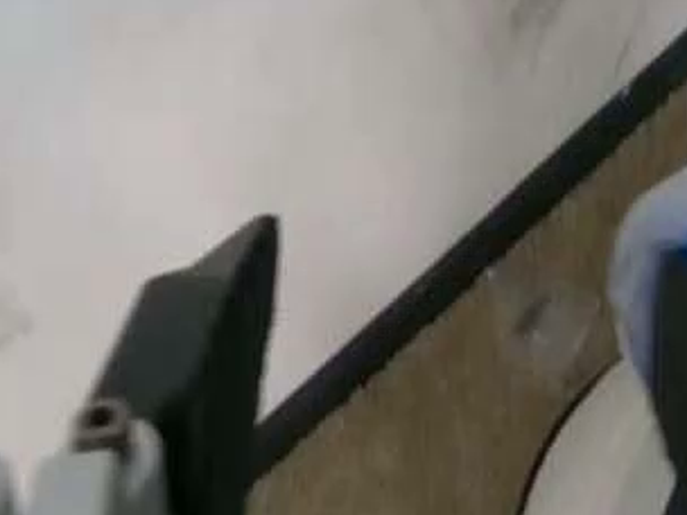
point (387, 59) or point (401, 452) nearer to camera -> point (387, 59)
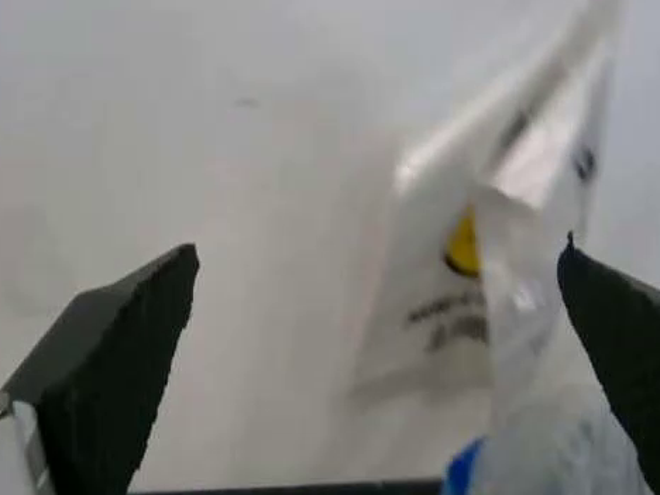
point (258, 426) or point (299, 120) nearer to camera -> point (299, 120)
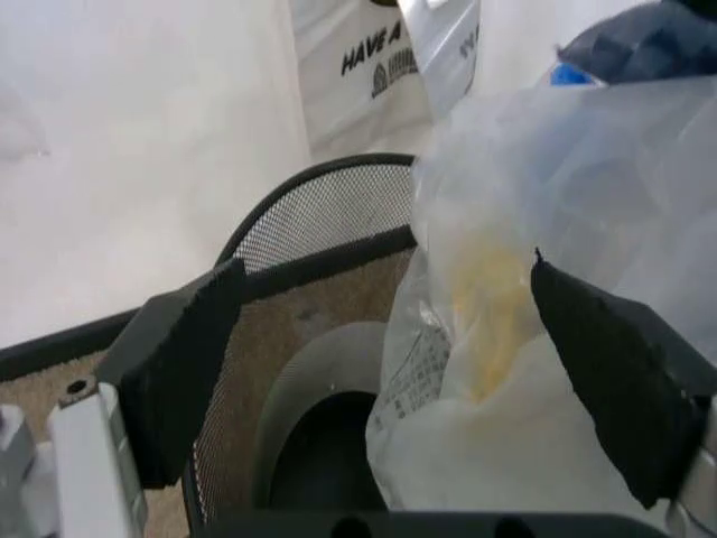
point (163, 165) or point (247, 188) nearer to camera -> point (163, 165)
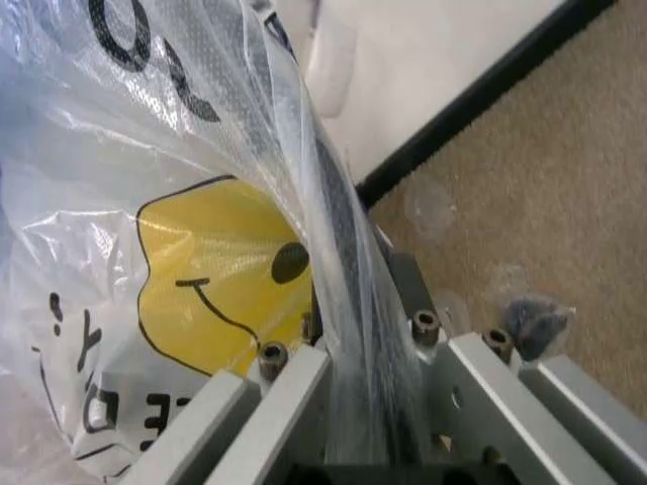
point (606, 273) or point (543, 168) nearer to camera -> point (606, 273)
